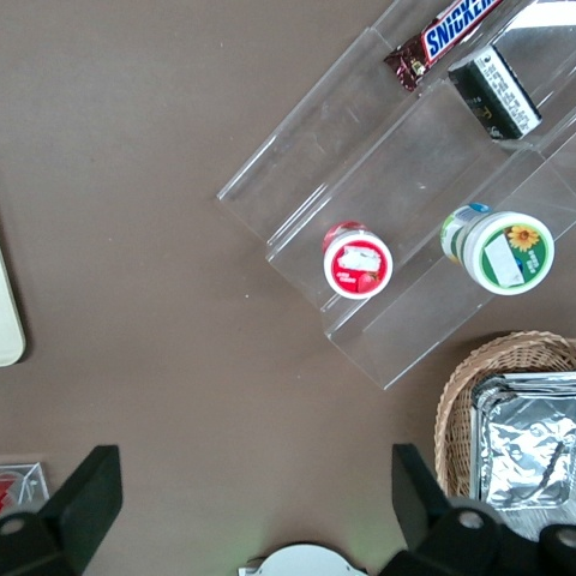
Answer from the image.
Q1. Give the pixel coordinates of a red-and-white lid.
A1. [357, 259]

